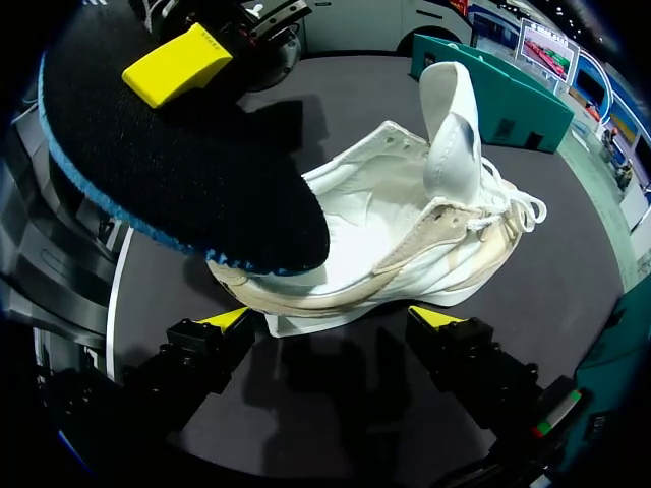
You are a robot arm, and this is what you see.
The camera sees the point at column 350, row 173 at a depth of 14cm.
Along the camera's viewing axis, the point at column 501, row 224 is 14cm out.
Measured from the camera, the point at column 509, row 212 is 13cm away.
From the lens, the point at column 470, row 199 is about 9cm away.
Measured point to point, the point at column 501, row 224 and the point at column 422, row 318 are 11cm apart.
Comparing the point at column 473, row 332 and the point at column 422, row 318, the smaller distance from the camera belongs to the point at column 473, row 332.
